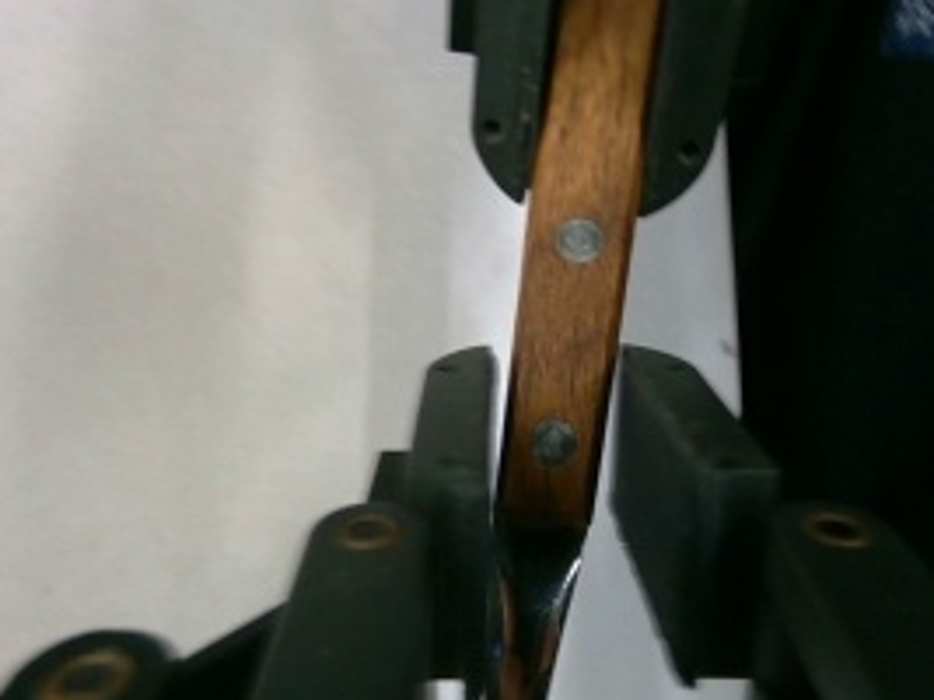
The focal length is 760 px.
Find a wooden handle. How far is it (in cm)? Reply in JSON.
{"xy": [589, 155], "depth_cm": 8.4}
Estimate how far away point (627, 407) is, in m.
0.09
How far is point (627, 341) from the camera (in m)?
0.16
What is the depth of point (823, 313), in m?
0.18
